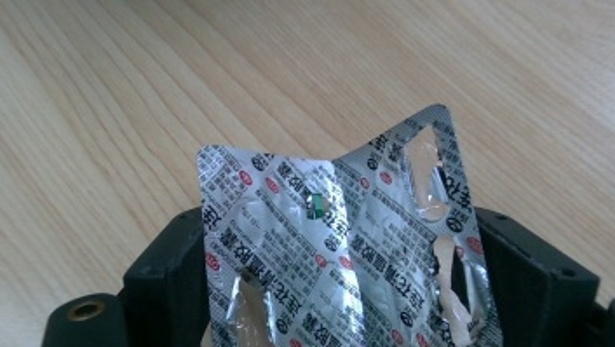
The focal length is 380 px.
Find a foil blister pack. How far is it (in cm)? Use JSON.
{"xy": [337, 232], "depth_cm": 9.0}
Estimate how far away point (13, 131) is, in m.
0.152
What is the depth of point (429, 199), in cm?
8.0
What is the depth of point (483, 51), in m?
0.151
